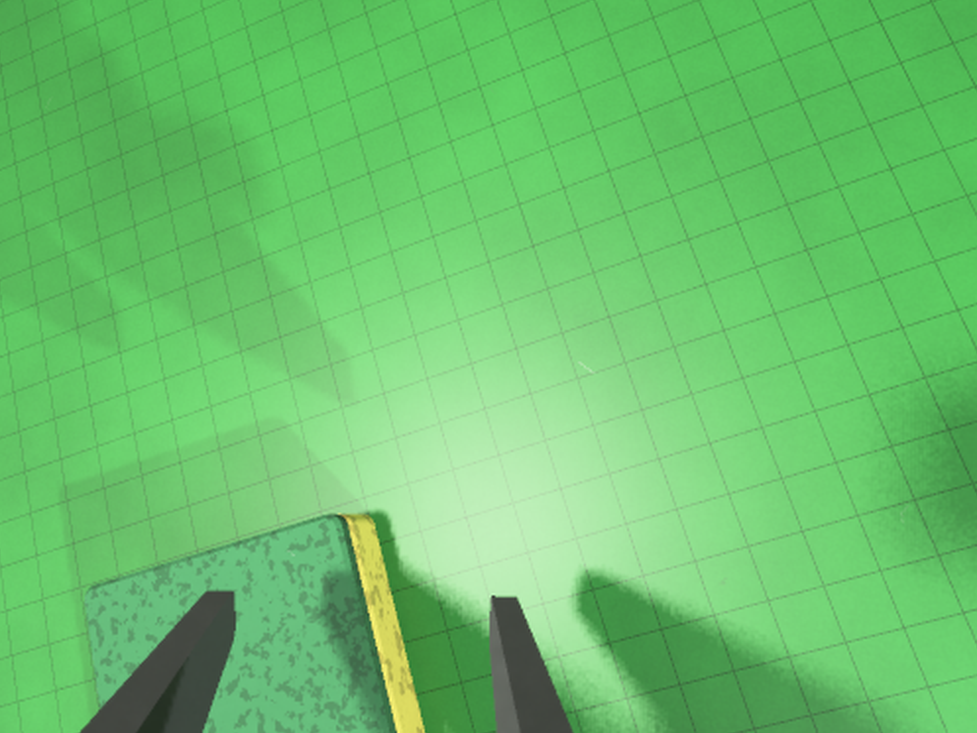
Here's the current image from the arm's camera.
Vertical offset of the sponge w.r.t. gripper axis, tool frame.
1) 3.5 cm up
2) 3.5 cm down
2
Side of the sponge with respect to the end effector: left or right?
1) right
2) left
2
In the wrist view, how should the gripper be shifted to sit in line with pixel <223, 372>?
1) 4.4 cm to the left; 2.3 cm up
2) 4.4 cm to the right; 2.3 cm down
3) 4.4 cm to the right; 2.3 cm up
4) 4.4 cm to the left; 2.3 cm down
1
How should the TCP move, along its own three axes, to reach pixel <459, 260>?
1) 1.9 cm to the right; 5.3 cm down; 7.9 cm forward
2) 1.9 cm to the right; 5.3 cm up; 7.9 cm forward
2
